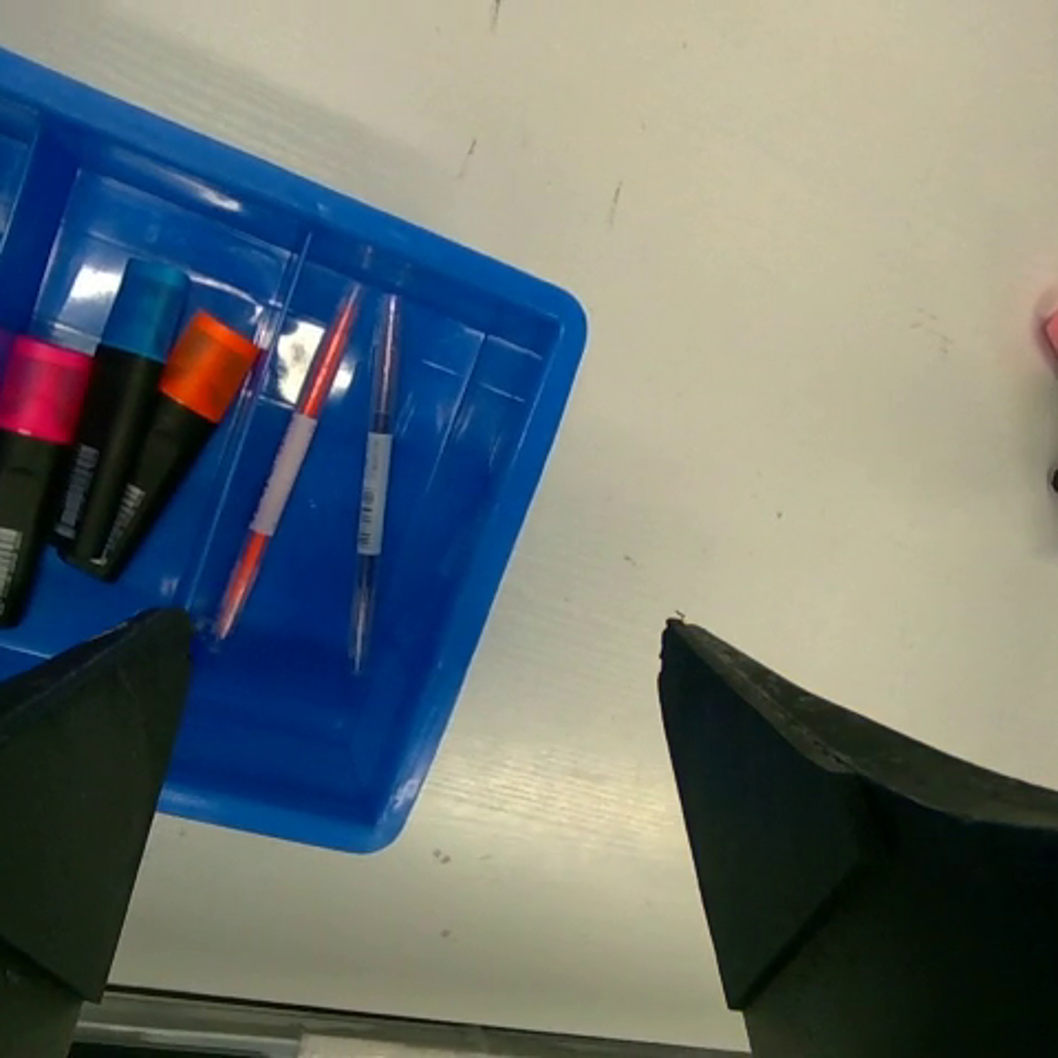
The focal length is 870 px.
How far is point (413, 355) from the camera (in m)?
0.344
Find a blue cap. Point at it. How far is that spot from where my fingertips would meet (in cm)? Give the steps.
Where the fingertips would meet: pixel (418, 634), depth ≈ 14.9 cm
Blue cap: pixel (142, 320), depth ≈ 30.1 cm
Forward = object depth − fingertip depth = 30.1 − 14.9 = 15.2 cm
Right of the fingertips ≈ -10.3 cm
Down from the fingertips ≈ -9.2 cm
Total distance = √(forward² + right² + down²) = √(15.2² + (-10.3)² + (-9.2)²) = 20.5 cm
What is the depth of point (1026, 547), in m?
0.447
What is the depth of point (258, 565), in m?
0.342
